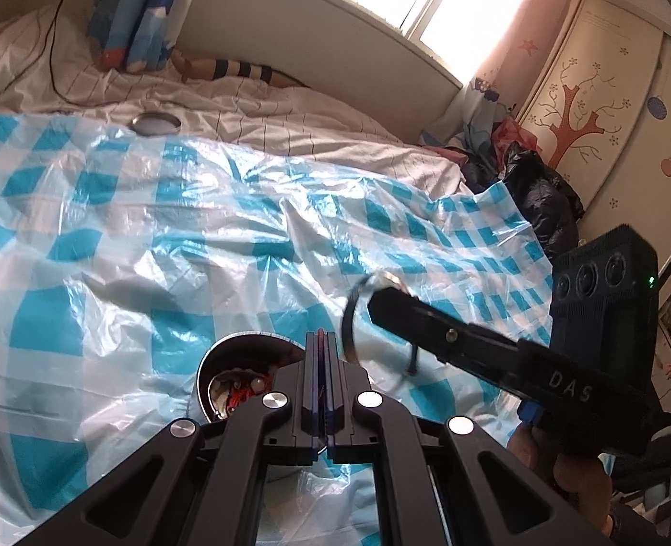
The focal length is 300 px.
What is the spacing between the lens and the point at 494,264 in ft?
2.164

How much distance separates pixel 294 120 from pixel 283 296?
59.4 centimetres

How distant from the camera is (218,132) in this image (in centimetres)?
50.5

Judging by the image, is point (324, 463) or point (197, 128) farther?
point (197, 128)

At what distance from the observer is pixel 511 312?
1.785ft

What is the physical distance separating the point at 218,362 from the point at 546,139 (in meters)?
1.860

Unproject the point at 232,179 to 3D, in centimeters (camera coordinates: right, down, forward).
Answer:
(-15.8, -14.4, 42.2)

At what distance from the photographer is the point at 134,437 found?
128 mm

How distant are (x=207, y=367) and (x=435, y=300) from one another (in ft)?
1.077

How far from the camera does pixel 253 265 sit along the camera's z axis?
30.4cm

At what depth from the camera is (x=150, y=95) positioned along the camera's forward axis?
0.465 metres

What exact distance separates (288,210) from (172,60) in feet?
2.014

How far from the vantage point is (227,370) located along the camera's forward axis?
19.4cm

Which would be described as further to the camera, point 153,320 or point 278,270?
point 278,270

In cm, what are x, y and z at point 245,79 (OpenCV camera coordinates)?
(-24.1, -53.9, 67.1)

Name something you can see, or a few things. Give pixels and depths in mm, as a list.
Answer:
- steel bowl (241, 353): 200 mm

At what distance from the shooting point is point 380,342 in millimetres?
284
